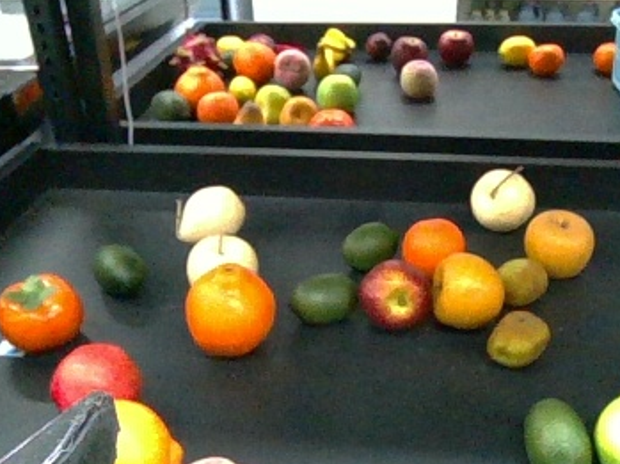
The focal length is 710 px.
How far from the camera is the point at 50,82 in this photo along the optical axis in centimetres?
117.1

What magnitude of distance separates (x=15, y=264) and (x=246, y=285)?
0.37m

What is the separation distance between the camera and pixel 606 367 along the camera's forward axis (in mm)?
721

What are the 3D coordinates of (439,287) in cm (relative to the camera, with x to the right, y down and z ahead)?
(14.7, 6.3, 79.4)

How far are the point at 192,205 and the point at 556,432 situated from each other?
1.888 feet

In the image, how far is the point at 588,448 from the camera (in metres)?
0.58

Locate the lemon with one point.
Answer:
(516,52)

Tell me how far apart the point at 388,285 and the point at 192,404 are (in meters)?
0.25

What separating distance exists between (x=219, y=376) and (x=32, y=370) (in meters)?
0.20

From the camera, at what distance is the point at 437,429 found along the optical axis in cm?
65.8

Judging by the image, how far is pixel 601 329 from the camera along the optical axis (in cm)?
77.4

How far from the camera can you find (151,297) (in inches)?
34.32

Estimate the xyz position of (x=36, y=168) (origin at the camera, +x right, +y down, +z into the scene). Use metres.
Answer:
(-0.418, -0.097, 1.116)

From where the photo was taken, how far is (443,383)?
0.71 metres

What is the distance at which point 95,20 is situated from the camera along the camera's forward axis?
45.04 inches

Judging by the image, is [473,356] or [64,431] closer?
[64,431]

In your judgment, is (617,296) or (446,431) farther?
(617,296)

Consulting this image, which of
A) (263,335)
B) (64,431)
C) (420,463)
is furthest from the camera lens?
(263,335)
